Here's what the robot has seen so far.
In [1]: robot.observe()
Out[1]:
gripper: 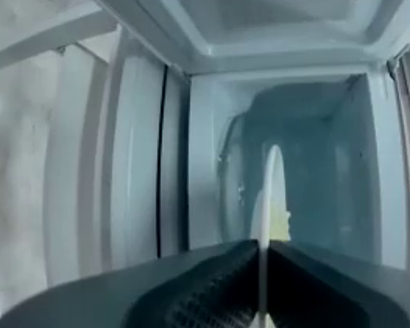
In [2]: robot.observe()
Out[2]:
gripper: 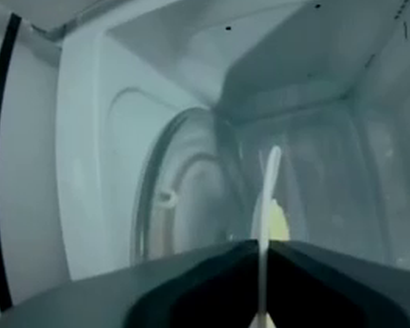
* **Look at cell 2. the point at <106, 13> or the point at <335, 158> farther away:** The point at <335, 158>
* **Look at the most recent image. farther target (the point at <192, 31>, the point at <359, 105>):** The point at <359, 105>
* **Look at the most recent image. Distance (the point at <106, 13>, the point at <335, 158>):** 27.8 cm
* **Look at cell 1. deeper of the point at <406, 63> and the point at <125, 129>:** The point at <406, 63>
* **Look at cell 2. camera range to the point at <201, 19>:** 10.6 cm
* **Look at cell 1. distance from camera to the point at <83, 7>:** 26.0 cm
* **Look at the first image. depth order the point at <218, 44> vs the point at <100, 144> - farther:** The point at <100, 144>
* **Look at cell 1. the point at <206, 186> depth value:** 25.1 cm
